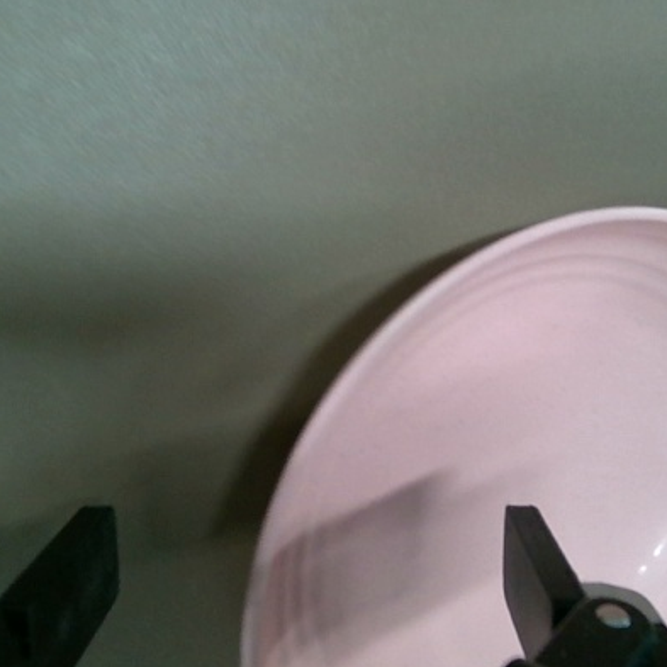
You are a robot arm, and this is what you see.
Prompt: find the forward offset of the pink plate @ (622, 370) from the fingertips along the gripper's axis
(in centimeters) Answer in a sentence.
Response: Measured along the approach axis, the fingertips are short of the pink plate @ (622, 370) by 3.3 cm.

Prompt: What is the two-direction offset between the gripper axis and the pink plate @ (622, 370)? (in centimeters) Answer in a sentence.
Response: Aligning the claw with the pink plate @ (622, 370) in the gripper frame takes 9.0 cm to the right and 3.0 cm up.

